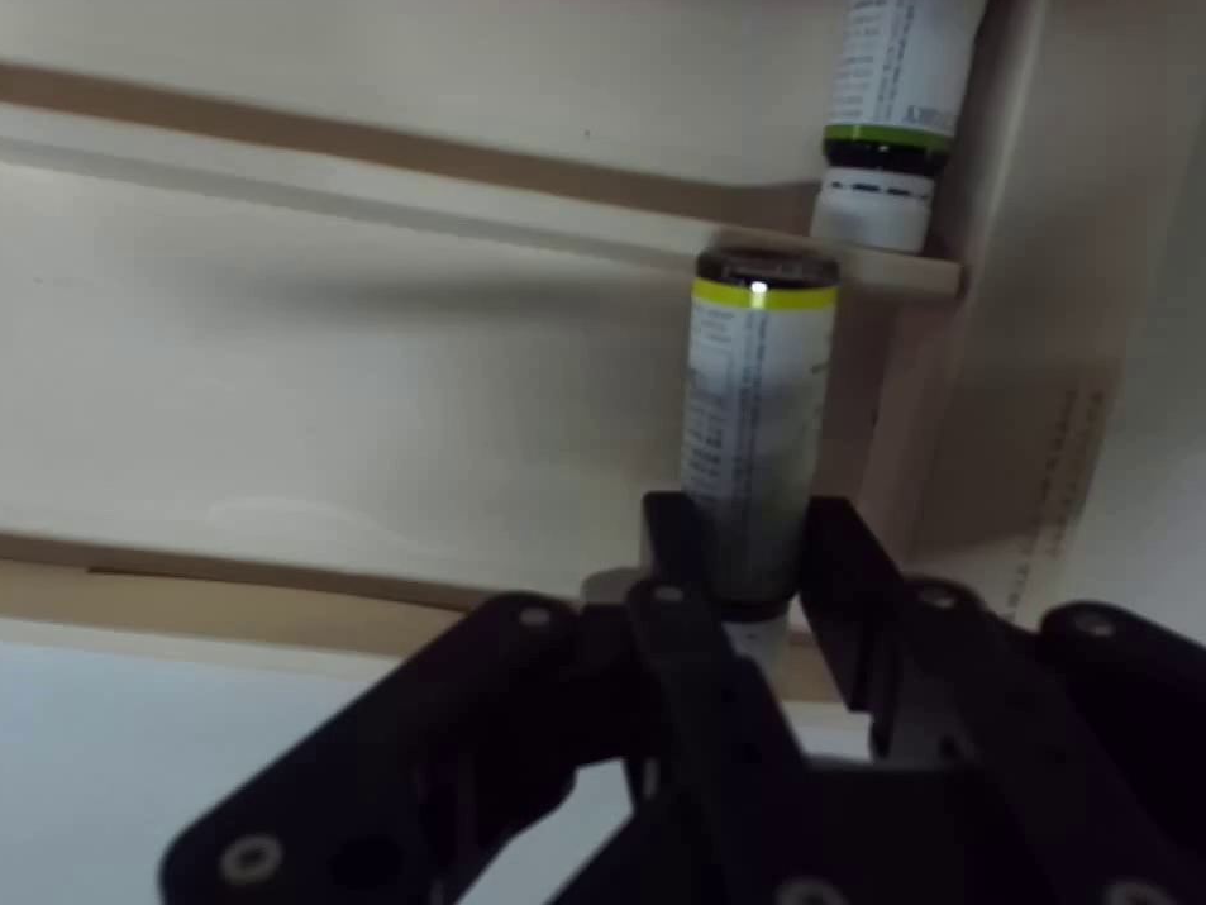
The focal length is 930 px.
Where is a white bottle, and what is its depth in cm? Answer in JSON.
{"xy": [754, 423], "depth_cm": 15.3}
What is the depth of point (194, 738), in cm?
21.2
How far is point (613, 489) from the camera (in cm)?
20.1
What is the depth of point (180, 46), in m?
0.171
